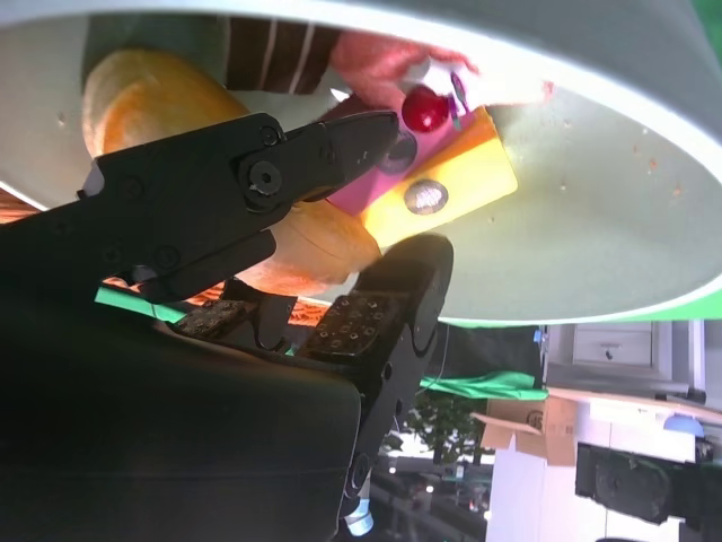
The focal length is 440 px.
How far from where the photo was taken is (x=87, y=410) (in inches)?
1.95

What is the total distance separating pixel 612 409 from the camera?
6.418 ft

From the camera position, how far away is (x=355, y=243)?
0.12 m

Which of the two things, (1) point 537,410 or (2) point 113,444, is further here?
(1) point 537,410

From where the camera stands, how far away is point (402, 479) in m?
5.58

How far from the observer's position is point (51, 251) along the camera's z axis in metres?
0.06

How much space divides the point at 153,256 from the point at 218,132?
0.02 metres

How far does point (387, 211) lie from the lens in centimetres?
17.2

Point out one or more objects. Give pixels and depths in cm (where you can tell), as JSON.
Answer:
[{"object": "yellow slice", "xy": [463, 174], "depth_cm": 15.8}, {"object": "cherry", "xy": [426, 110], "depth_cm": 12.5}, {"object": "bread", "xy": [158, 97]}]

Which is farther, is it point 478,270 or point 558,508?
point 558,508

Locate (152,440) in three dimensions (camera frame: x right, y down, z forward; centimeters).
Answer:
(-2.6, 2.1, 5.3)

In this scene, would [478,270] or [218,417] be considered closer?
[218,417]

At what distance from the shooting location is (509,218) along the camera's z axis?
0.18 m

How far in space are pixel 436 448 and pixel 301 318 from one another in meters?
4.56

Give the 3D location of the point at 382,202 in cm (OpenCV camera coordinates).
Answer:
(0.6, -2.6, 17.0)

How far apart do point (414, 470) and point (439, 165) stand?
6019 millimetres

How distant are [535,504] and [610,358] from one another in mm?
972

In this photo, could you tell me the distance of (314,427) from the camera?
69 mm
